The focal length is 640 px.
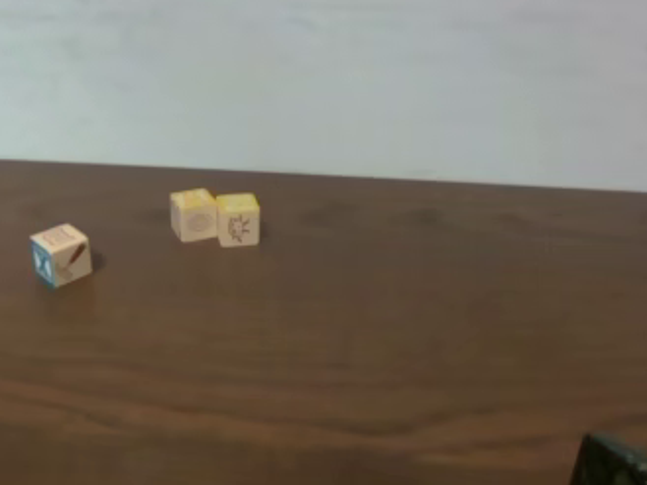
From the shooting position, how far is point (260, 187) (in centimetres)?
57.7

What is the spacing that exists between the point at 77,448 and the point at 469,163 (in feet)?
1.377

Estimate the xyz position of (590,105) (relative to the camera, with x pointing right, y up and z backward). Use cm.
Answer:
(22.1, 11.5, -56.8)

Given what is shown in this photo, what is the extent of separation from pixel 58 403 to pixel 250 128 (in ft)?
1.066

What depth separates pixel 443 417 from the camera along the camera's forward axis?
345 mm

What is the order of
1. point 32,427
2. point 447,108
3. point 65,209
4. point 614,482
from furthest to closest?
point 447,108 > point 65,209 > point 32,427 > point 614,482

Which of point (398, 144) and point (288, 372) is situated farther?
point (398, 144)

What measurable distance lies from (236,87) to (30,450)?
0.361 metres

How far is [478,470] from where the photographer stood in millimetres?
316

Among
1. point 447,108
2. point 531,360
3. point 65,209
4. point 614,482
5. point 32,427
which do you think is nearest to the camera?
point 614,482

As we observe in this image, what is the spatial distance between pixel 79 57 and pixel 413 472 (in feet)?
1.459

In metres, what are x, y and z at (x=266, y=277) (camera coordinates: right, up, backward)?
(-0.041, -0.025, -0.447)

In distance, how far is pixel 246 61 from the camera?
1.795 feet

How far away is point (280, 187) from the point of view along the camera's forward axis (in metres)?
0.580

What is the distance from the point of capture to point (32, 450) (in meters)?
0.295

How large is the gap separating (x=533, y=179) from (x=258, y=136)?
0.250 meters

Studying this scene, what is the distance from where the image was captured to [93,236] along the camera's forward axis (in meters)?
0.477

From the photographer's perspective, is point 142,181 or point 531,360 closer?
point 531,360

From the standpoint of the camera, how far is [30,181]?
1.815 feet

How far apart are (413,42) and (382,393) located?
1.019ft

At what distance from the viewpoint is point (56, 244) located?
15.94 inches

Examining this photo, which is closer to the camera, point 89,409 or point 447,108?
point 89,409

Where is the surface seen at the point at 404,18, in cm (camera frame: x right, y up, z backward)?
(6.3, 18.0, -53.0)
